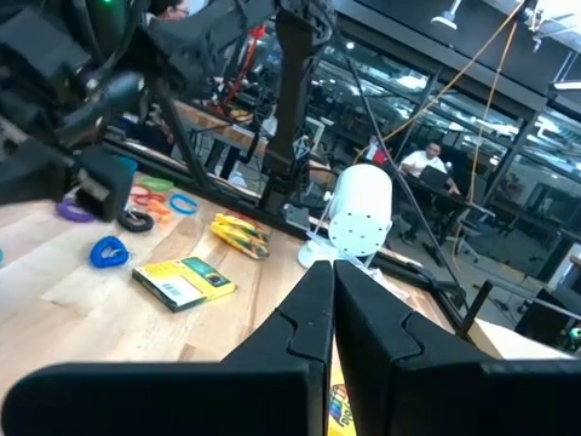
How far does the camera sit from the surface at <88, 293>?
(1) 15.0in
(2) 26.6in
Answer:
1
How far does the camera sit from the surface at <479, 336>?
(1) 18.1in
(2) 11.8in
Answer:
2
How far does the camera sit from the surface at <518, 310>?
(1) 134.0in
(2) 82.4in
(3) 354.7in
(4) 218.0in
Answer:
1
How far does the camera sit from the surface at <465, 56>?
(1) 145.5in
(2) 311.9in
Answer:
1
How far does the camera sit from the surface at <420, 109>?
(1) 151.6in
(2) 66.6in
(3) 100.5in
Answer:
1
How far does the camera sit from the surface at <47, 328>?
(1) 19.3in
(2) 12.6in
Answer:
2
